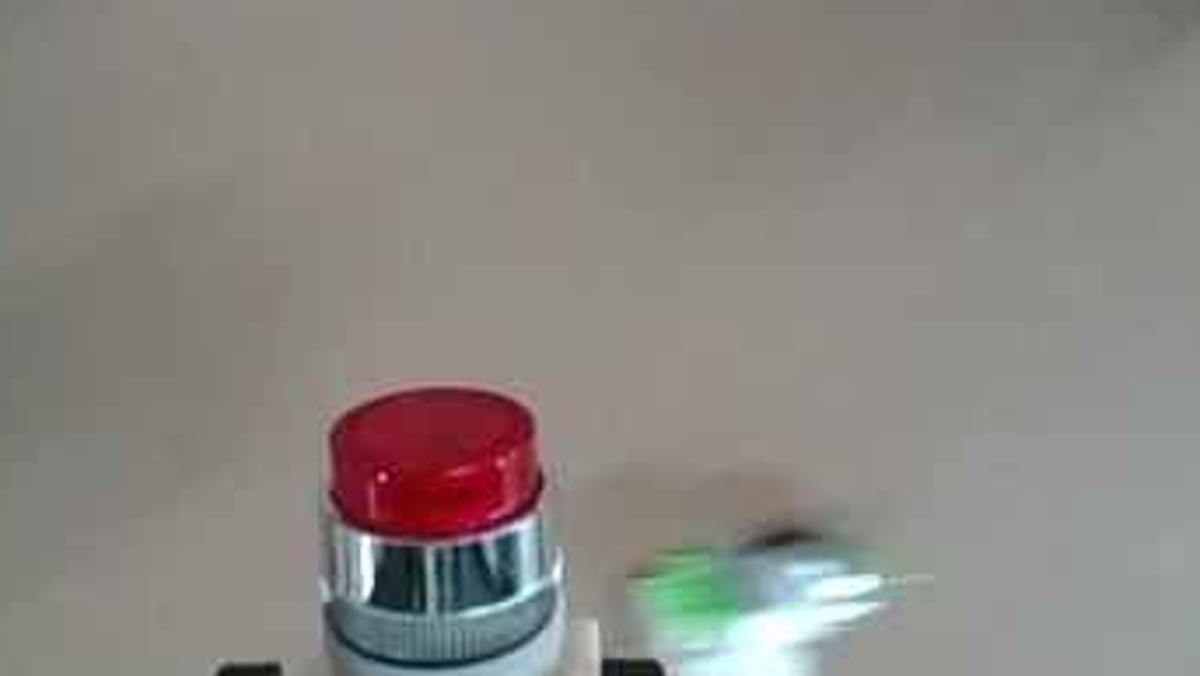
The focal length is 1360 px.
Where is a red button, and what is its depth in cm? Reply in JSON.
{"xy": [432, 464], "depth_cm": 14.3}
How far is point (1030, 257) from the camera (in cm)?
40.1
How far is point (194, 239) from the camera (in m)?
0.331
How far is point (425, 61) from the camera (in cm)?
32.8
